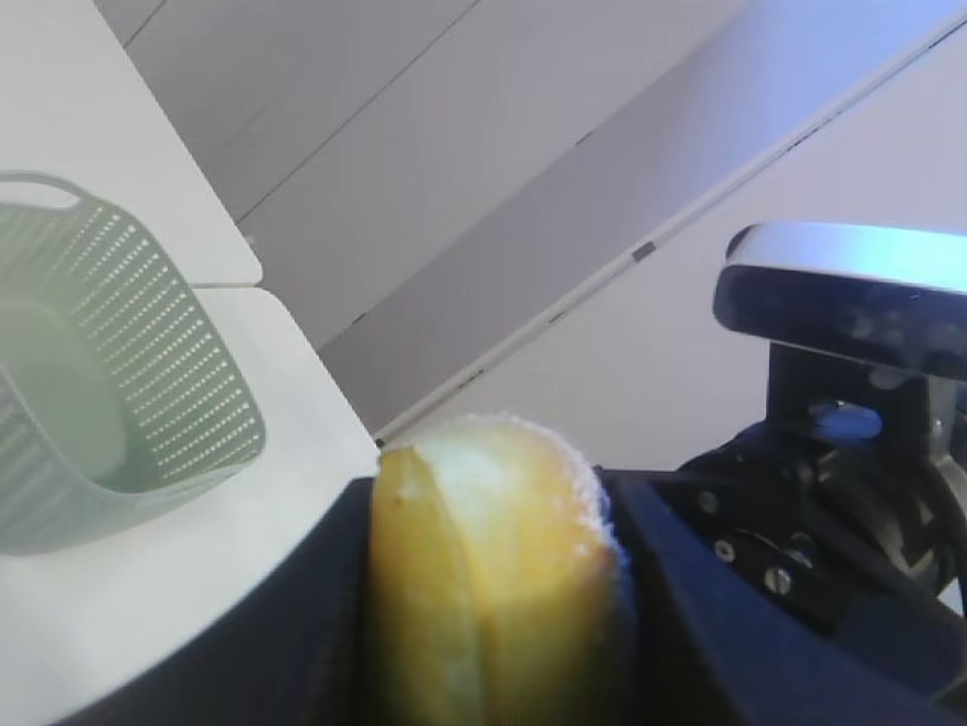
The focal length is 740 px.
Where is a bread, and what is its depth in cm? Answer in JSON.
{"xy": [502, 623], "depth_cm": 8.2}
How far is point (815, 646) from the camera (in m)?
0.074
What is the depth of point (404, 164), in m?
1.678
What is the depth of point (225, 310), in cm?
68.1
